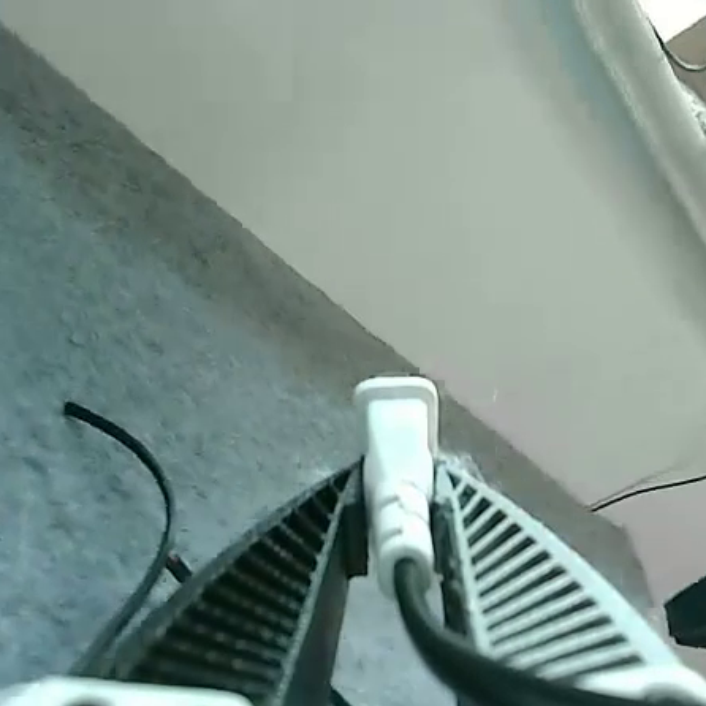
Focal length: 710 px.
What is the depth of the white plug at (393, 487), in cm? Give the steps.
Physical size ≈ 1.2 cm
Edge pixels: (364, 489), (432, 485)
Size in the image = √((432 − 364)² + (489 − 485)²) = 68 px
Distance = focal length × physical size / size in the image = 710 × 1.2 / 68 = 12.5 cm
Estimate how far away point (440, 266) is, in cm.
52.0
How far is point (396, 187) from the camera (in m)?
0.47
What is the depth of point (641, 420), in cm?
66.3
